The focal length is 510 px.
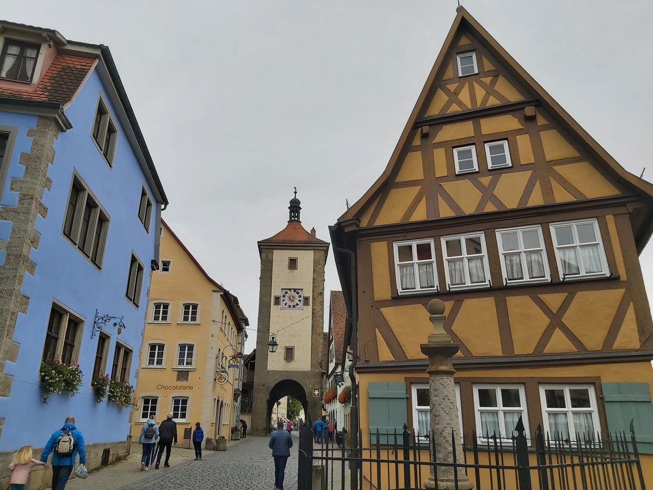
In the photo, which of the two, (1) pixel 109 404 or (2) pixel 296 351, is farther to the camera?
(2) pixel 296 351

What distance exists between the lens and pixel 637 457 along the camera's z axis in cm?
693

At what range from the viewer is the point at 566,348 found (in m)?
10.4

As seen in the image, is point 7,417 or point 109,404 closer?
point 7,417

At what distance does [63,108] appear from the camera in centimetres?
1016

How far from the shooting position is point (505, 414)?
1043cm

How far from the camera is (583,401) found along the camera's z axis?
396 inches

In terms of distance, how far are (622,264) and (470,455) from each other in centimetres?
505

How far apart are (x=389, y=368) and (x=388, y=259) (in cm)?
262

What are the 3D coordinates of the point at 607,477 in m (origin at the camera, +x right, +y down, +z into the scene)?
(4.45, 3.68, 8.05)

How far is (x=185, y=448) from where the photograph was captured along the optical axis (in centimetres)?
2469

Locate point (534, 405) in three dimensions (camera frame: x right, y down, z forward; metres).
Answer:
(4.18, 3.23, 10.23)

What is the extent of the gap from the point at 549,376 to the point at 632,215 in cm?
419

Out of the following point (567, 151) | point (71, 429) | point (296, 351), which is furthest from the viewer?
point (296, 351)

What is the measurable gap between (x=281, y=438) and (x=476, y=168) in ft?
26.0

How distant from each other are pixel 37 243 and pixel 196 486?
6.37 metres

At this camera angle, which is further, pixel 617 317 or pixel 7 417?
pixel 617 317

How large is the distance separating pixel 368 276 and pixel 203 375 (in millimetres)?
17404

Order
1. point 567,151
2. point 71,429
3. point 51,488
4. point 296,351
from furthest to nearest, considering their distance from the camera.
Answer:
point 296,351, point 567,151, point 51,488, point 71,429

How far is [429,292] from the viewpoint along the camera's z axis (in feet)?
38.2

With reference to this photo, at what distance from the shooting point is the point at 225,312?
31.2 m

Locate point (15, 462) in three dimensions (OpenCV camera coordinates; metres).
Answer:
(-4.57, 3.20, 7.46)

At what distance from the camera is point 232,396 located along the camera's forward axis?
3681 centimetres
